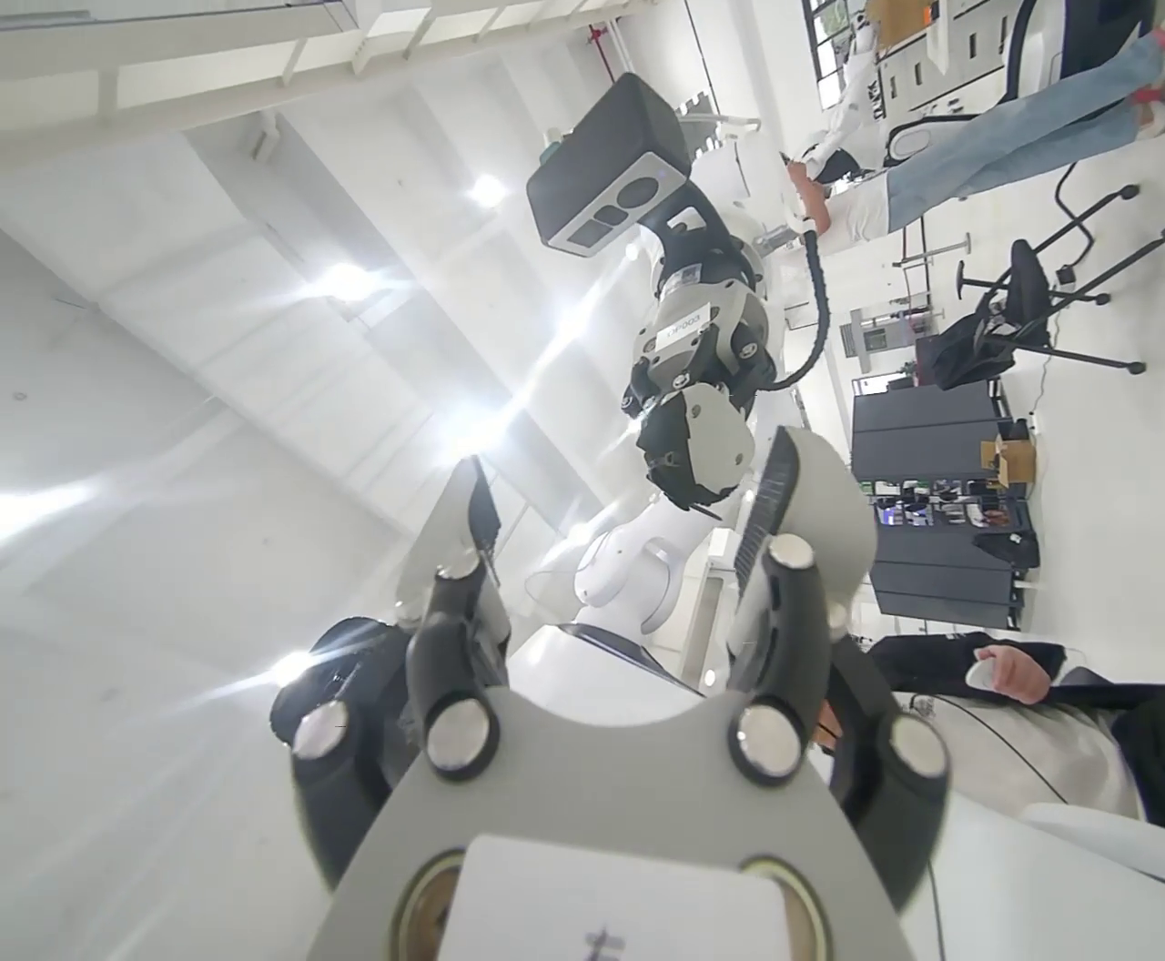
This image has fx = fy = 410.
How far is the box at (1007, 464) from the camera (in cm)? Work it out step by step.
Actual size: about 41.2 cm
Endpoints: (1007, 440), (1007, 486)
Size in the image = 486 - 440 = 46 px
Distance = focal length * actual size / size in the image = 410 * 41.2 / 46 = 367.2 cm
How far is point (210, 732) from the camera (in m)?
3.327
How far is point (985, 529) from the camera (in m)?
3.960
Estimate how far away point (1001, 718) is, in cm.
82.8
